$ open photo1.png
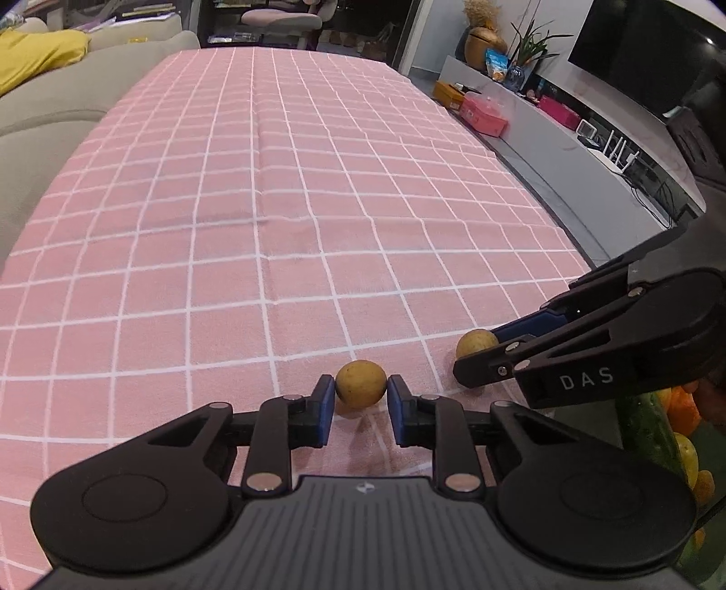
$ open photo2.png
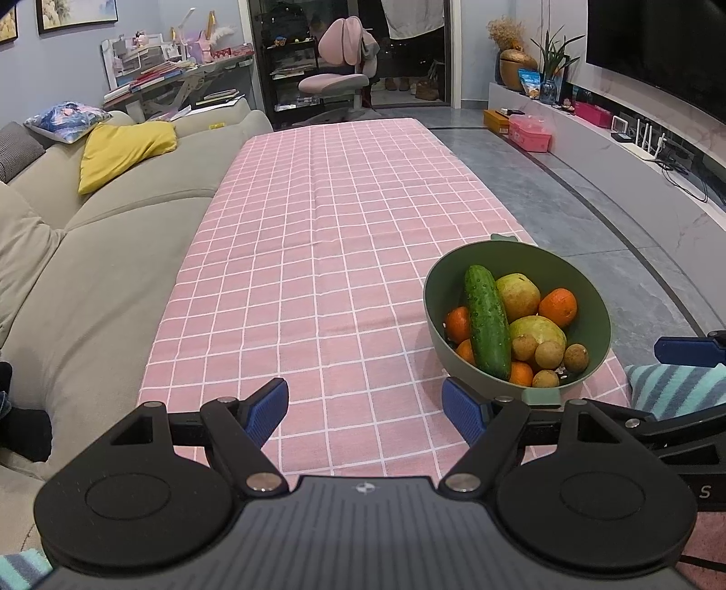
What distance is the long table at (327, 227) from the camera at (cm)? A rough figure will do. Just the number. 56
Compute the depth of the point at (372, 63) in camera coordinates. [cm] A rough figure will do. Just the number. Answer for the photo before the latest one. 71
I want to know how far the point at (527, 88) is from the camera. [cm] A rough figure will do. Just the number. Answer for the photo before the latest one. 171
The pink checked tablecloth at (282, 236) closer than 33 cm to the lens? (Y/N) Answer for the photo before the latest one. Y
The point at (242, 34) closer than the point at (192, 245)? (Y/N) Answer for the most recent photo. N
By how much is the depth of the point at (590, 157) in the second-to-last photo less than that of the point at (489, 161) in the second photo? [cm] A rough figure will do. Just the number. 47
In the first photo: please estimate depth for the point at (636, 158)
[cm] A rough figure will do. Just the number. 113
